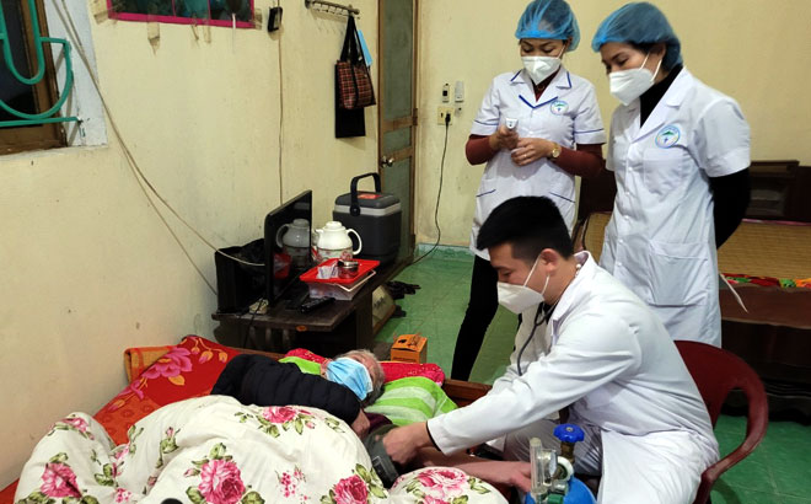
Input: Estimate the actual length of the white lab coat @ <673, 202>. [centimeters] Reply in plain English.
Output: I'd say 77 cm.
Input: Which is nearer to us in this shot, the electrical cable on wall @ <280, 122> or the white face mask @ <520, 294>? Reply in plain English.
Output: The white face mask is the nearer one.
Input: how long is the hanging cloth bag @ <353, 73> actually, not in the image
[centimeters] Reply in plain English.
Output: Maybe 44 cm.
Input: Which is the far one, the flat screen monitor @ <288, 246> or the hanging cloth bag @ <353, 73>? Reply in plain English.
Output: The hanging cloth bag, by depth.
